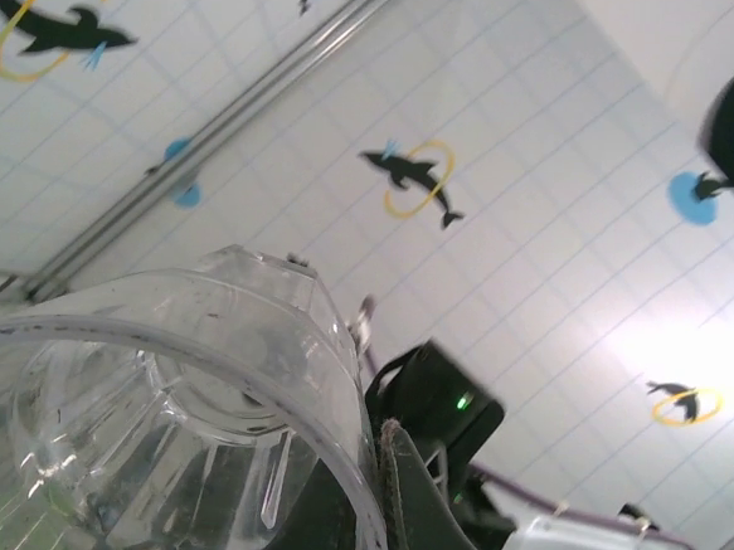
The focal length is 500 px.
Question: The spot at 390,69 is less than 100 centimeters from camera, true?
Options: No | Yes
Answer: Yes

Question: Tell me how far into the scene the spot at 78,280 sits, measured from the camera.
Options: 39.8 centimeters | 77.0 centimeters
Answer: 77.0 centimeters

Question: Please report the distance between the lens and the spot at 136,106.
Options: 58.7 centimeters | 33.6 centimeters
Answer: 58.7 centimeters

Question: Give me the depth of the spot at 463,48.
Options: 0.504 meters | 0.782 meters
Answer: 0.782 meters

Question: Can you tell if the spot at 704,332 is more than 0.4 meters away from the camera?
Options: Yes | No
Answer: Yes

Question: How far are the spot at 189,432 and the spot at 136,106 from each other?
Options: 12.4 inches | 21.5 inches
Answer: 21.5 inches

